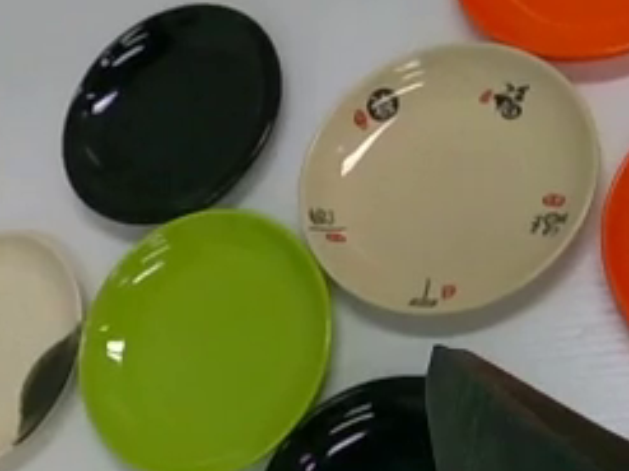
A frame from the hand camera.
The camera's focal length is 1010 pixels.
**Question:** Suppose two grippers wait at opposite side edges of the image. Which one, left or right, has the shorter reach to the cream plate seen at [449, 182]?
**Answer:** Right

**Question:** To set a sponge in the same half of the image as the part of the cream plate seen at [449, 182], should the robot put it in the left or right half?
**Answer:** Right

